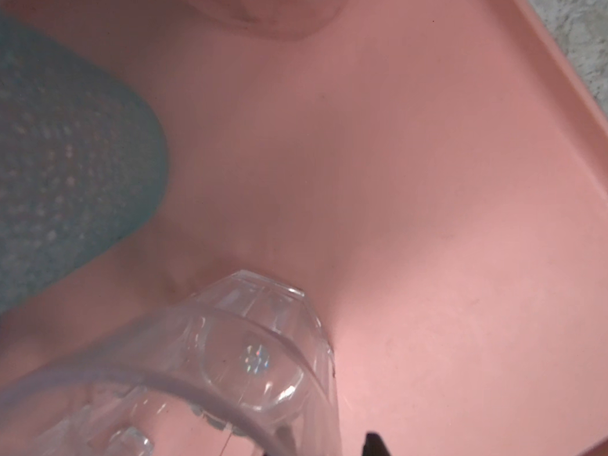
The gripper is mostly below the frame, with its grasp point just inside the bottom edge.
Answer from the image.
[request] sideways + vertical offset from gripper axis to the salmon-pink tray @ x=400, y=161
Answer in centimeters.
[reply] It's 2.8 cm to the right and 4.1 cm up.
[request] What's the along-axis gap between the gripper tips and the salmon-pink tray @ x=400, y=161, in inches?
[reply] The salmon-pink tray @ x=400, y=161 is 3.1 in ahead.
